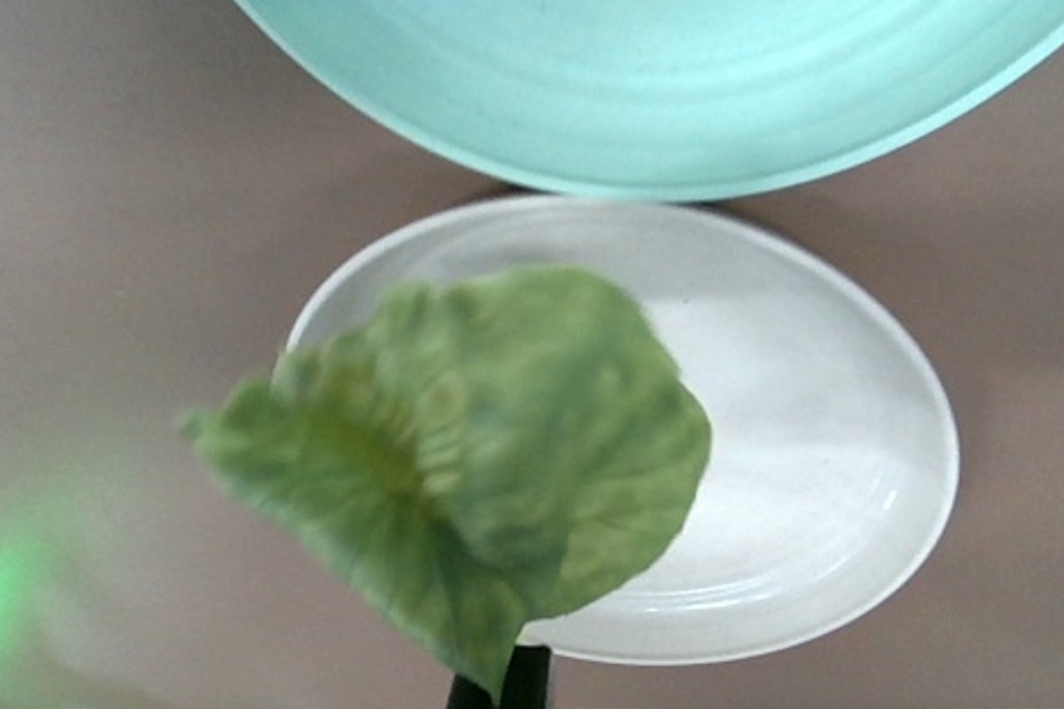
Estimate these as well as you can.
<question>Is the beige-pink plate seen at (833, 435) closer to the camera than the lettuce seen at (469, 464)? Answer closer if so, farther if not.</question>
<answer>Farther</answer>
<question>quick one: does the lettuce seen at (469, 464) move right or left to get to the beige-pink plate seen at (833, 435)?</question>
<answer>Right</answer>
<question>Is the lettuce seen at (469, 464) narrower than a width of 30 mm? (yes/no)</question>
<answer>No</answer>
